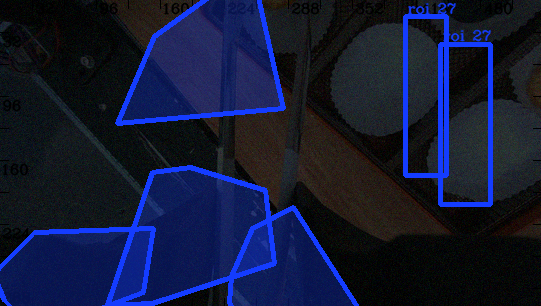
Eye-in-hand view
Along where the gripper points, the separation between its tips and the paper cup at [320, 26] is 15.9 centimetres.
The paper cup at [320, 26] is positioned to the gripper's right.
